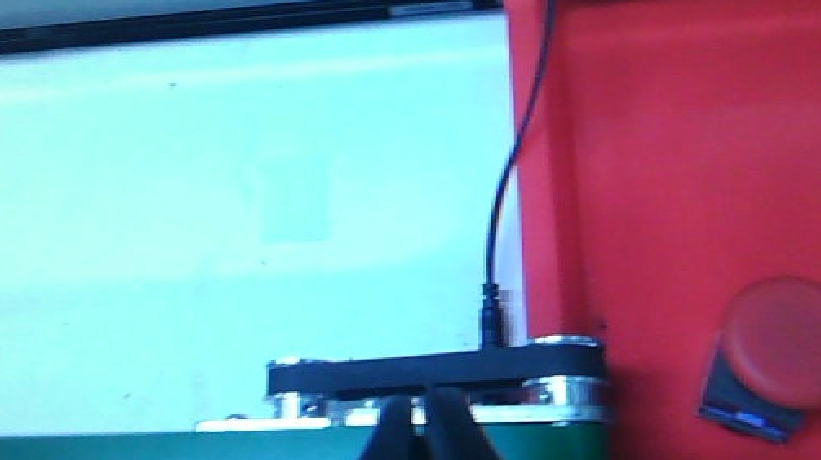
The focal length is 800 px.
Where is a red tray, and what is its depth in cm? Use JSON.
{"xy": [738, 128], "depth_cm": 33.2}
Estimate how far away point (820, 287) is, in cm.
23.1
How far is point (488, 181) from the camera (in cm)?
34.3
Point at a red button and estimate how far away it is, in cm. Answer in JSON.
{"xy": [792, 338], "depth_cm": 22.6}
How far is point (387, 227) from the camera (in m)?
0.343
